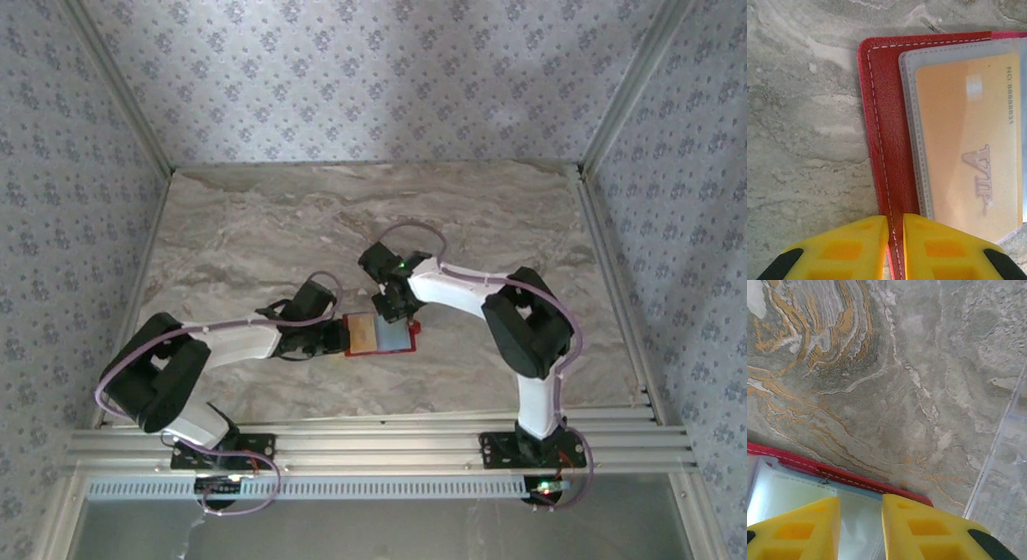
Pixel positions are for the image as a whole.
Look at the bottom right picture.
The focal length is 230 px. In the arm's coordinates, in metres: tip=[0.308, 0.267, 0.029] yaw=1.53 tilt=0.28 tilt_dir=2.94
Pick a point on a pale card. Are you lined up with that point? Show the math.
Pale card: pixel (789, 496)
Going straight down, the gripper lands at: (860, 496)
Offset right in the image ≈ -0.030 m
Offset up in the image ≈ 0.003 m
Image right, in the arm's axes = (cos(yaw), sin(yaw)) = (cos(1.53), sin(1.53)) = (0.041, 0.999)
Image up, in the arm's axes = (-sin(yaw), cos(yaw)) = (-0.999, 0.041)
Move = offset right * image right + offset up * image up = -0.030 * (0.041, 0.999) + 0.003 * (-0.999, 0.041) = (-0.004, -0.030) m
Goal = tip + move = (0.308, 0.267) + (-0.004, -0.030) = (0.304, 0.237) m
Length of the move = sqrt((-0.004)^2 + (-0.030)^2) = 0.030 m
Lined up (within 0.02 m)? 0.030 >= 0.02, so no
